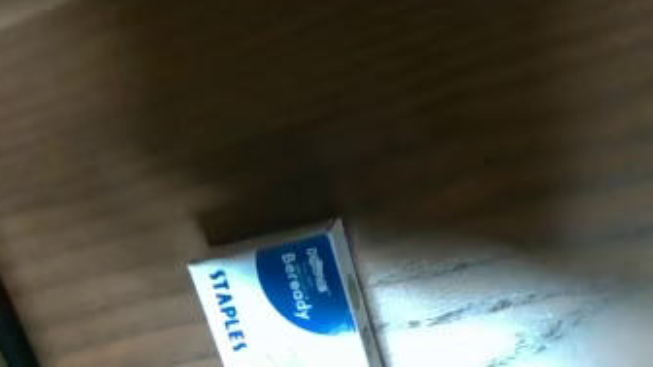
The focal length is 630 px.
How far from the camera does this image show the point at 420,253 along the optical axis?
0.13m

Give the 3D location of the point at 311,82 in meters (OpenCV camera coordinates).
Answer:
(-0.003, -0.020, 0.129)

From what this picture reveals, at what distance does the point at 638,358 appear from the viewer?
12.7 centimetres

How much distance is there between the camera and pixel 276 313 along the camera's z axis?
121 millimetres

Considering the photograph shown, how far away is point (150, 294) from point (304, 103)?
2.20 inches

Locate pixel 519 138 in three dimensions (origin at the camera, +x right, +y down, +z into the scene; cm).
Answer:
(3.8, -0.9, 12.4)

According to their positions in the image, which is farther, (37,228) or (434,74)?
(37,228)

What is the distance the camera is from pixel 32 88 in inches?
5.49

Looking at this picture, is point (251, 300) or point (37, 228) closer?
point (251, 300)

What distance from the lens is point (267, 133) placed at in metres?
0.13

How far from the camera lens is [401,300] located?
134 millimetres

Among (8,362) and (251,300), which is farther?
(8,362)

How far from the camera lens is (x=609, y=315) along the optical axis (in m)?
0.13

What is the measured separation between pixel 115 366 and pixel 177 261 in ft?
0.10

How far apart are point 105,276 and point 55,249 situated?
0.043ft

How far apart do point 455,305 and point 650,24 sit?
0.07 m

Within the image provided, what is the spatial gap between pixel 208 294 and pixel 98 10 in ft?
0.20

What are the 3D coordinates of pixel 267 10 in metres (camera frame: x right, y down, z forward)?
(-0.012, -0.034, 0.128)

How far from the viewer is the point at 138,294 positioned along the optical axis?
0.472 ft

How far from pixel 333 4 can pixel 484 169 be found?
4.4 centimetres

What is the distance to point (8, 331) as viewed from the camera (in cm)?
14.8
